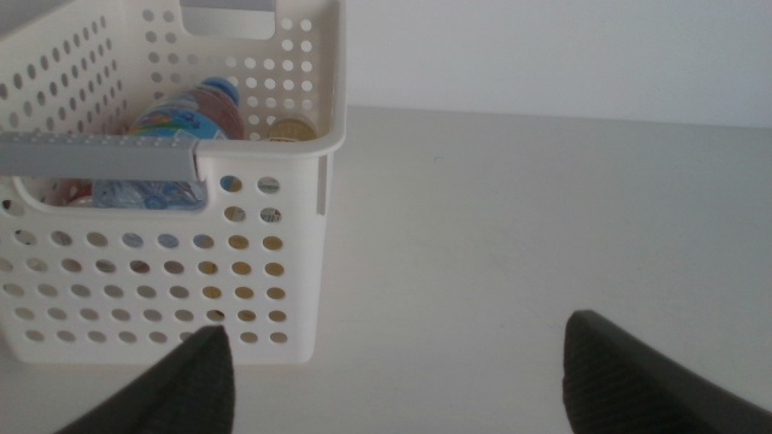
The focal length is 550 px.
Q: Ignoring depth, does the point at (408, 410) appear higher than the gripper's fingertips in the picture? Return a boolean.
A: False.
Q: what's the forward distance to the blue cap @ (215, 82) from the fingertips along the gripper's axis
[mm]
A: About 310mm along the axis.
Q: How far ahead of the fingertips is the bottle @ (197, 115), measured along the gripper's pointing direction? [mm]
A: 232mm.
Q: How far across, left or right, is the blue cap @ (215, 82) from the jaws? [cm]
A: Should be 12.9cm to the left.
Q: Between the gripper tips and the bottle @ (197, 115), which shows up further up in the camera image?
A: The bottle @ (197, 115) is further up in the camera image.
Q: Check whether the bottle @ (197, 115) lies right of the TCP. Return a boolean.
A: False
